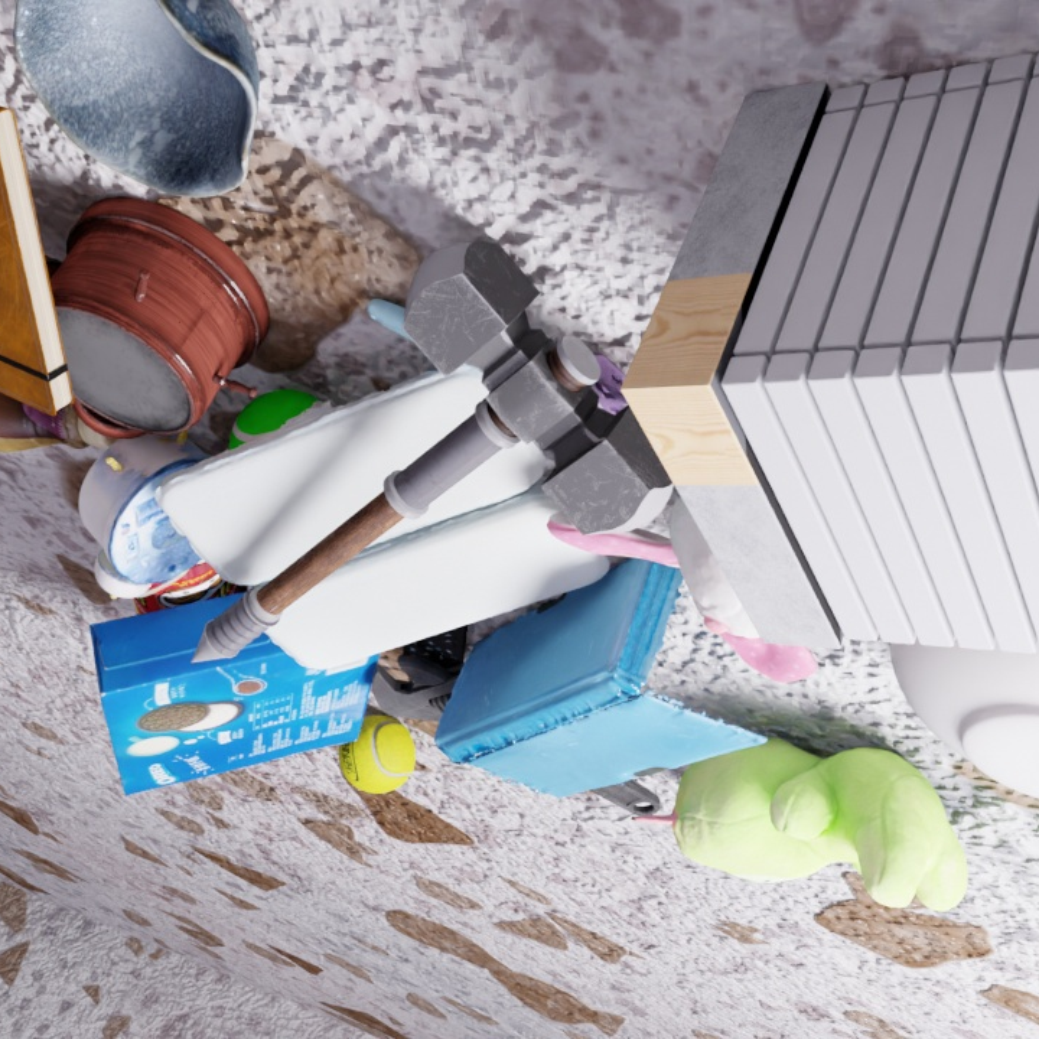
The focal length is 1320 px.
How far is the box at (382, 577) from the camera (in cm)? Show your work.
Edge pixels: (176, 526), (568, 398)
Actual size ≈ 23.1 cm
Apparent size = sqrt((568 - 176)^2 + (526 - 398)^2) = 412 px
Distance from the camera = focal length * actual size / apparent size = 1320 * 23.1 / 412 = 74.0 cm
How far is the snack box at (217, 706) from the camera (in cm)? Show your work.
Edge pixels: (104, 719), (377, 659)
Actual size ≈ 20.8 cm
Apparent size = sqrt((377 - 104)^2 + (719 - 659)^2) = 280 px
Distance from the camera = focal length * actual size / apparent size = 1320 * 20.8 / 280 = 98.1 cm
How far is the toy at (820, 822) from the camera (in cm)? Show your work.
Edge pixels: (676, 795), (964, 852)
Actual size ≈ 18.8 cm
Apparent size = sqrt((964 - 676)^2 + (852 - 795)^2) = 294 px
Distance from the camera = focal length * actual size / apparent size = 1320 * 18.8 / 294 = 84.4 cm
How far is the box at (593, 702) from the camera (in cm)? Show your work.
Edge pixels: (436, 735), (674, 609)
Actual size ≈ 16.8 cm
Apparent size = sqrt((674 - 436)^2 + (735 - 609)^2) = 269 px
Distance from the camera = focal length * actual size / apparent size = 1320 * 16.8 / 269 = 82.4 cm
